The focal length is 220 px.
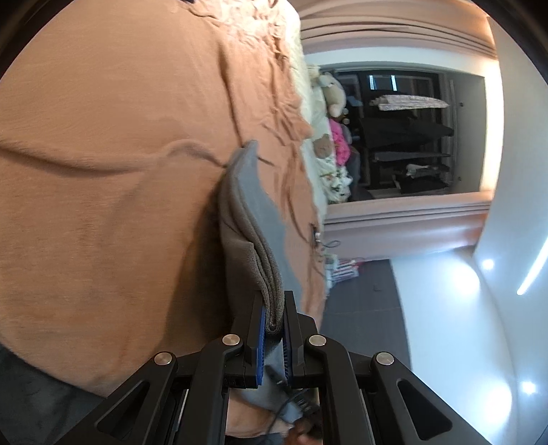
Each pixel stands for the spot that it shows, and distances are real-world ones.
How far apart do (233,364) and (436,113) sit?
2.92 meters

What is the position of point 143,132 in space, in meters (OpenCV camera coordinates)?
(-0.100, -0.072, 0.139)

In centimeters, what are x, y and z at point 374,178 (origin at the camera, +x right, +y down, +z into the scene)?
(127.2, -57.2, 256.7)

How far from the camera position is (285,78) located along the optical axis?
755mm

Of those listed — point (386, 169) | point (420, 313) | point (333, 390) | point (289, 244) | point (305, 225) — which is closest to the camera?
point (333, 390)

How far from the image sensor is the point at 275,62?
25.81 inches

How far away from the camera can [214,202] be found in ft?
0.79

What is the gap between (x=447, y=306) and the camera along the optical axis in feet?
4.95

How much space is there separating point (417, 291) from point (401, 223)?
70.4 cm

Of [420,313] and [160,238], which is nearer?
[160,238]

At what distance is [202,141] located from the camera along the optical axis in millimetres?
228

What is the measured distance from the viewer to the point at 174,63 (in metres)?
0.17

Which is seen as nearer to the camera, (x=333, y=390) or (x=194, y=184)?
(x=333, y=390)

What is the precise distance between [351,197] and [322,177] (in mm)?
479

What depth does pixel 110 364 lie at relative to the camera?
0.08 m

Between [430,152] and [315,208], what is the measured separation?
5.215 ft

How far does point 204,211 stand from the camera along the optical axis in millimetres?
219

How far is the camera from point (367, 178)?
2.58m

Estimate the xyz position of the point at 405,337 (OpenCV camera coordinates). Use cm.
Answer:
(111.9, 94.7, 143.3)

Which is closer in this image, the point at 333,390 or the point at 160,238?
the point at 333,390

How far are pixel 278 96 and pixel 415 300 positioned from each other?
2.06 metres

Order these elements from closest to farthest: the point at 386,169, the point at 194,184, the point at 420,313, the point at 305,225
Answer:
the point at 194,184 → the point at 305,225 → the point at 420,313 → the point at 386,169

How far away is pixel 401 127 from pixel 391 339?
1866 millimetres
